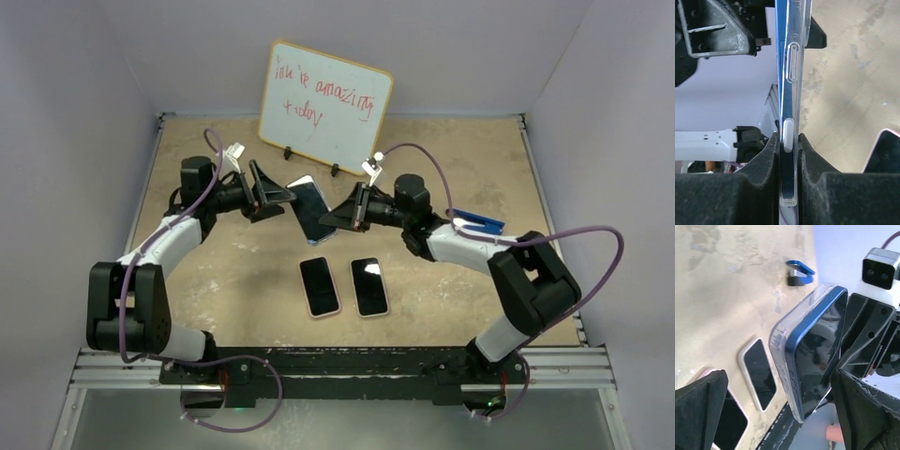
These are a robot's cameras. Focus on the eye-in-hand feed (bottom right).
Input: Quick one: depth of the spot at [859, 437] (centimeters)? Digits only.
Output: 10.2
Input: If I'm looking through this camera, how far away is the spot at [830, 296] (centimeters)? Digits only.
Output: 14.4
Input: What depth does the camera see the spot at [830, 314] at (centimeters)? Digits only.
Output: 14.6
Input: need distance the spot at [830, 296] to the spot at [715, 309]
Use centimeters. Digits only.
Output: 22.4
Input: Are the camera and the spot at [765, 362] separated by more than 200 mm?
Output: Yes
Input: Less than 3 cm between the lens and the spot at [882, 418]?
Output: No
